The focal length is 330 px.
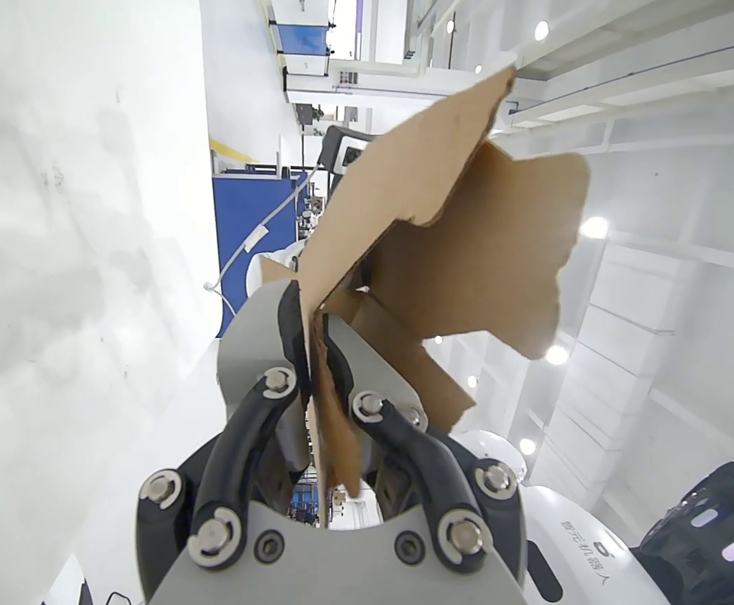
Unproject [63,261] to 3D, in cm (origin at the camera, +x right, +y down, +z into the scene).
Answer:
(-23.6, -3.3, 23.2)

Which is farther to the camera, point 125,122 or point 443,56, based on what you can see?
point 443,56

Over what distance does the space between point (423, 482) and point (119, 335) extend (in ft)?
1.165

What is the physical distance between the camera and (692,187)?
12.244 feet

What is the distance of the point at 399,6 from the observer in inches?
238.52

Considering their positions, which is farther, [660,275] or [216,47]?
[660,275]

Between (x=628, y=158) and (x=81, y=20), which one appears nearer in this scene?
(x=81, y=20)

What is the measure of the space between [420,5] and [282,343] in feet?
26.270

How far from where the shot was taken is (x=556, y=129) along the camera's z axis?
17.399 feet

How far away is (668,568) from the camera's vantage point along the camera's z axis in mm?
423

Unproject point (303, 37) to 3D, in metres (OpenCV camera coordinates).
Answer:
(-1.004, -4.226, 5.202)

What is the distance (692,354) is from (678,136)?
8.220 ft

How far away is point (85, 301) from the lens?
257mm

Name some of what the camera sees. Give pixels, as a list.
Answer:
- carton (461, 249)

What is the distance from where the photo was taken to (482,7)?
564.1 cm

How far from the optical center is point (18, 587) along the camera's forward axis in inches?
6.51

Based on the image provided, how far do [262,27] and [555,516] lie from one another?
5.820 meters

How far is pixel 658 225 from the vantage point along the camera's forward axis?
160.53 inches
